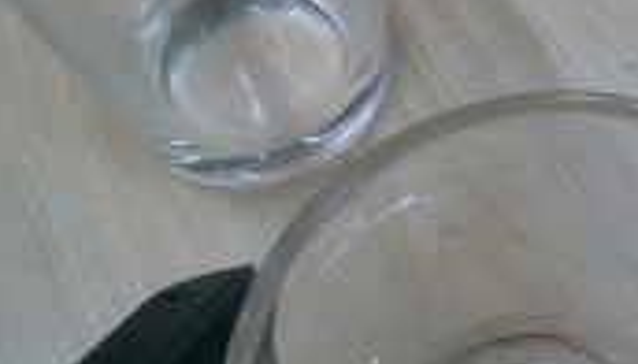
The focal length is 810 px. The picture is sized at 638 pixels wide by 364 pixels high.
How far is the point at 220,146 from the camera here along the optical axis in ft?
0.575

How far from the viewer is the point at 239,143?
0.568 ft

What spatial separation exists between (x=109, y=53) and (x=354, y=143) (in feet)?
0.203

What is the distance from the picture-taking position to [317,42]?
15.6 cm

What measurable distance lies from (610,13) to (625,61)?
0.049 ft

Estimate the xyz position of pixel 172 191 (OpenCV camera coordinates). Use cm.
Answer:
(-3.2, 0.3, 19.6)

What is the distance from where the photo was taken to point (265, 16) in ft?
0.474

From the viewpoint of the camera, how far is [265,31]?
5.80 inches

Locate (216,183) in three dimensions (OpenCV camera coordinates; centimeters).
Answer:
(-2.2, 0.1, 19.0)

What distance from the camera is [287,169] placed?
0.185m

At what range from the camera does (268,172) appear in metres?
0.184

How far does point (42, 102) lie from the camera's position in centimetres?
21.4

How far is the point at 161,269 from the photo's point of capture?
18.7cm

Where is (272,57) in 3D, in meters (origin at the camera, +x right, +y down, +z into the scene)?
(-0.007, -0.022, 0.154)

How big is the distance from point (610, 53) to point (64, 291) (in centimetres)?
13.8
